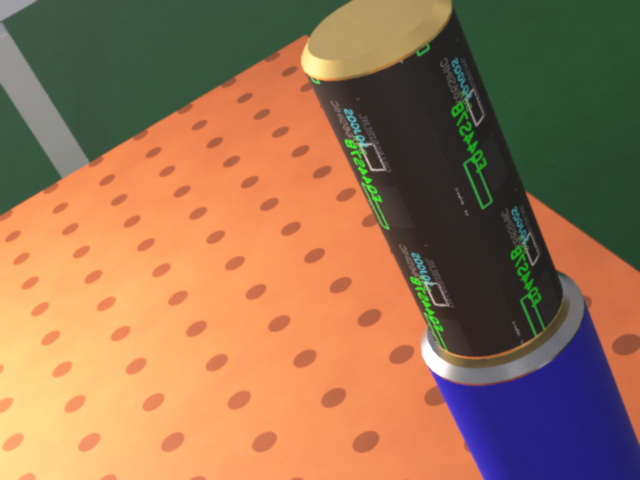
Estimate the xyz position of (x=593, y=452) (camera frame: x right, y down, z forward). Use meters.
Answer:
(0.107, 0.083, 0.463)

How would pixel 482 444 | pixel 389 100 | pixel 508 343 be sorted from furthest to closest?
pixel 482 444 > pixel 508 343 > pixel 389 100

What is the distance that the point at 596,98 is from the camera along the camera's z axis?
2372 mm

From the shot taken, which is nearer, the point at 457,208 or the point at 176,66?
the point at 457,208

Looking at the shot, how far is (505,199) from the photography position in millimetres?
407

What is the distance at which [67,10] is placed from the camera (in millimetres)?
4221

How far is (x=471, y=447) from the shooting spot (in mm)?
478

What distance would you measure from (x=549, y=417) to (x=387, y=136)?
0.14 metres

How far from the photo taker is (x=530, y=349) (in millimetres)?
437

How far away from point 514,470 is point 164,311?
0.60 meters

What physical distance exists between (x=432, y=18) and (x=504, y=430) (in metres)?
0.17

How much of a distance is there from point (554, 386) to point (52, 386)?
65.2cm

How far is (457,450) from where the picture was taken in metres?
0.76

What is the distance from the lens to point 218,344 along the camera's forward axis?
958 mm

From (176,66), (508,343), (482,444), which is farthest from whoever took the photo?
(176,66)

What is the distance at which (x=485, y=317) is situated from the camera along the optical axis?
425 mm

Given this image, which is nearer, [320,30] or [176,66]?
[320,30]

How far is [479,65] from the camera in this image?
2.67 metres

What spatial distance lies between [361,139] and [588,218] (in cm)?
175.4

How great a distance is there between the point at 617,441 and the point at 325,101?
190mm

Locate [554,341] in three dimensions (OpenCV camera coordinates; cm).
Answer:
(8.6, 3.7, 43.7)

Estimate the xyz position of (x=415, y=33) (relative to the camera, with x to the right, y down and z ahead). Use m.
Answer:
(0.030, -0.064, 0.370)

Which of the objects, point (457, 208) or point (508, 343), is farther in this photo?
point (508, 343)
